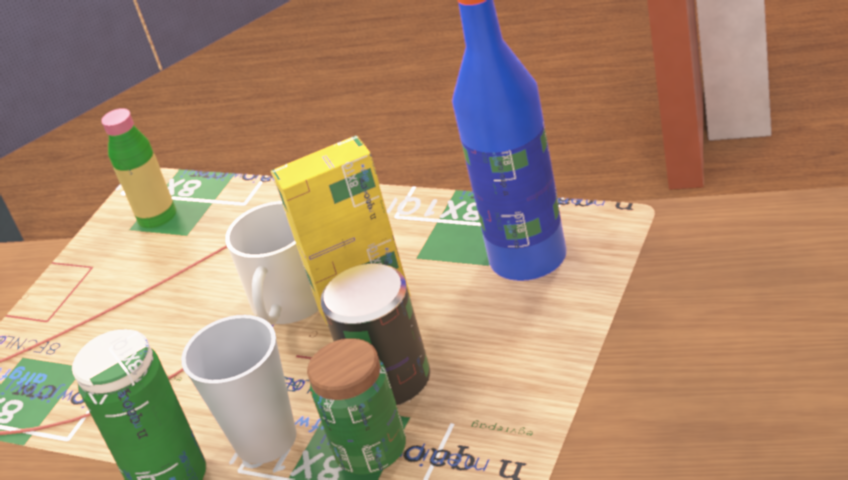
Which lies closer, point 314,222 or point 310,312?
point 314,222

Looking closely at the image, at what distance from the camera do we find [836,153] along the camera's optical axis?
279.9cm

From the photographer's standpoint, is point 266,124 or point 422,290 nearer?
point 422,290

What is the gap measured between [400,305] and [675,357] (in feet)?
0.791

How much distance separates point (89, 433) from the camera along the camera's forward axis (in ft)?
3.922

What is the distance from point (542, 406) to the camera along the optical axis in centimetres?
110.5

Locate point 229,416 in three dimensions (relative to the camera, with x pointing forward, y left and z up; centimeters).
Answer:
(107.6, 16.0, -14.5)

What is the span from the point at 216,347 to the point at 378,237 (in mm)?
186

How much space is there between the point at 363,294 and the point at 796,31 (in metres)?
2.384

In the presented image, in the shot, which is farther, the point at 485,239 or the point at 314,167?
the point at 485,239

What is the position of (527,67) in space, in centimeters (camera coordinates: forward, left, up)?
(333.1, -26.4, 44.0)

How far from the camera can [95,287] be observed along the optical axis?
1.370 meters

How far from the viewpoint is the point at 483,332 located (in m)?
1.192

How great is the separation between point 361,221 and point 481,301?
0.140 meters

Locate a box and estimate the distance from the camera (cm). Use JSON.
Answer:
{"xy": [336, 213], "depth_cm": 116.8}

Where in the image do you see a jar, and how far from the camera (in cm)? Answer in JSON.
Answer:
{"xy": [137, 409], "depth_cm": 103.2}

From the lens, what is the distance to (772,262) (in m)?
1.185

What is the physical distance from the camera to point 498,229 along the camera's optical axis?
3.952ft

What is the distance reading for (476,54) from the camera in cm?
111.2
